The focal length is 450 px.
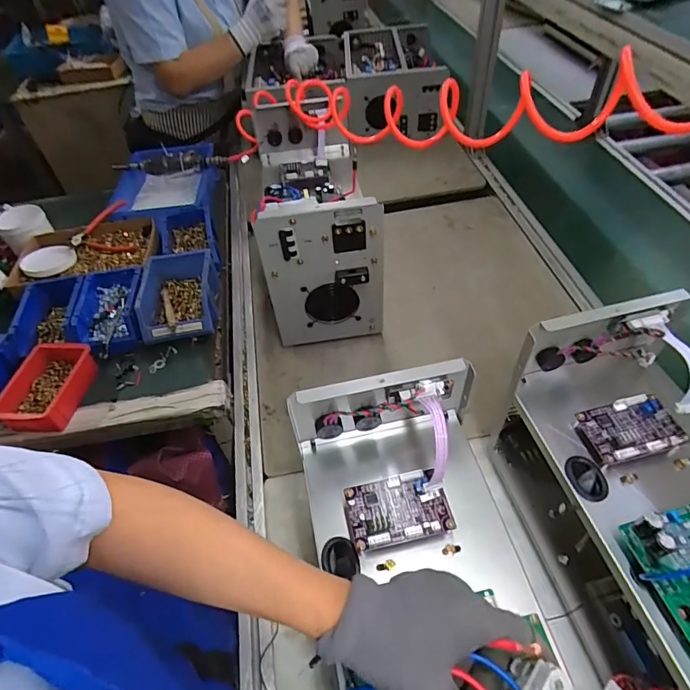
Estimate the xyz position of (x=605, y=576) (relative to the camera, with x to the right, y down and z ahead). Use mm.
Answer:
(294, 261, 508)

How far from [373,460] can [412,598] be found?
0.219 metres

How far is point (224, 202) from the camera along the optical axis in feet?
4.067

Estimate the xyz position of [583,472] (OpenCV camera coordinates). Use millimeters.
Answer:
(244, 131, 461)

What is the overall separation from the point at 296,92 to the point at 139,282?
444 mm

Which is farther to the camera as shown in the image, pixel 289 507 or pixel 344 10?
pixel 344 10

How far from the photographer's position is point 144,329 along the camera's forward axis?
0.767 meters

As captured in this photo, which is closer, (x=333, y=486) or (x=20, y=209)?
(x=333, y=486)

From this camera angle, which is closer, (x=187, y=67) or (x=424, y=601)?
(x=424, y=601)

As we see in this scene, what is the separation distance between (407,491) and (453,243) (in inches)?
26.42

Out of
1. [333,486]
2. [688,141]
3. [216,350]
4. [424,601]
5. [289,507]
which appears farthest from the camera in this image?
[688,141]

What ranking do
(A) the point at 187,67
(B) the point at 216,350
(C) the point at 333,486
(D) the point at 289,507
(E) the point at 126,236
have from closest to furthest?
(C) the point at 333,486, (D) the point at 289,507, (B) the point at 216,350, (E) the point at 126,236, (A) the point at 187,67

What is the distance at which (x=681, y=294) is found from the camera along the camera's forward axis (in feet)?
1.513

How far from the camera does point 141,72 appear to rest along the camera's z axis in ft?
3.732

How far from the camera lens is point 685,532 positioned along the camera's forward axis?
1.284 feet

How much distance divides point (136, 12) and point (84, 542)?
3.756 ft

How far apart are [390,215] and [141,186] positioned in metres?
0.622

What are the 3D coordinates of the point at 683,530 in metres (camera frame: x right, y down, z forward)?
(0.296, 0.162, 0.392)

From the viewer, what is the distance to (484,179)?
1108 millimetres

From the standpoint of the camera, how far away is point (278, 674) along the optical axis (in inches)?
20.11

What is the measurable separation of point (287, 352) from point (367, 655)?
55.7 centimetres

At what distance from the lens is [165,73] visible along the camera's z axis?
1106 mm

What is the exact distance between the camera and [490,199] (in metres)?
1.049
